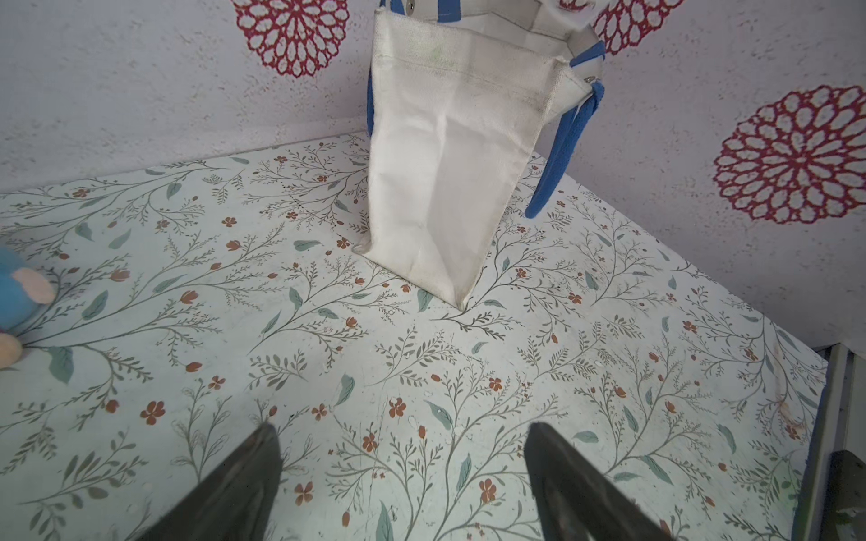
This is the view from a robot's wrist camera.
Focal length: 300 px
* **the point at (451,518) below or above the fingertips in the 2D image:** below
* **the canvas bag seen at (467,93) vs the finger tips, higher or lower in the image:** higher
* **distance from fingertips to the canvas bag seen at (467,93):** 0.22 metres
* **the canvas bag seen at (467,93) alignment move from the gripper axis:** 0.04 metres to the right, 0.09 metres up
